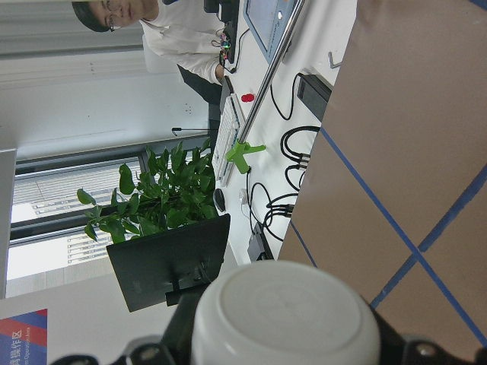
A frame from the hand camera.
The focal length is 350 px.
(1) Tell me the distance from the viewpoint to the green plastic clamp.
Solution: about 93.5 centimetres
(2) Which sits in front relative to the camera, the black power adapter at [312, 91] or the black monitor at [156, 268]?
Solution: the black power adapter
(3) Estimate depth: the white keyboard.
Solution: about 112.6 centimetres
